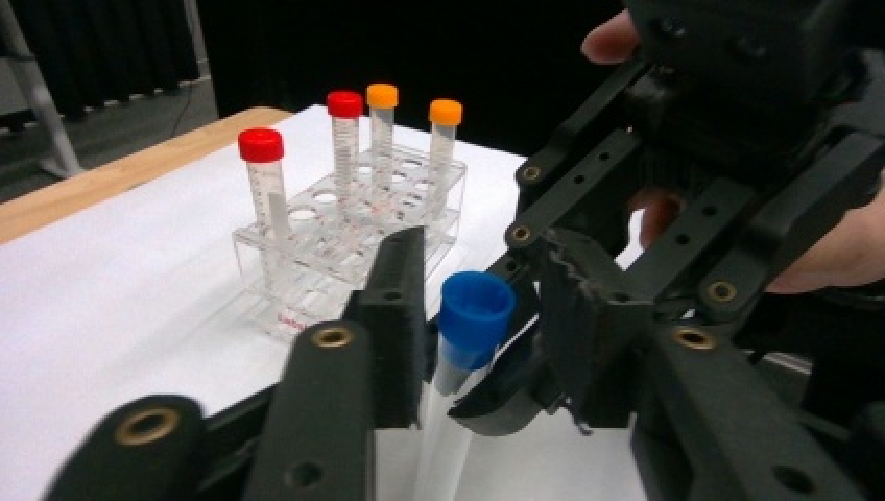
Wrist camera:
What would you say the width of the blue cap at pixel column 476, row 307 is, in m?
0.015 m.
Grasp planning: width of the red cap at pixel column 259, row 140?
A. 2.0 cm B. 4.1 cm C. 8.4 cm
A
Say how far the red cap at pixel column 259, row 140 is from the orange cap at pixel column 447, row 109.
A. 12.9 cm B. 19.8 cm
A
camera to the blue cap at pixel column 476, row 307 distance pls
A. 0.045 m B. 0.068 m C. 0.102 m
C
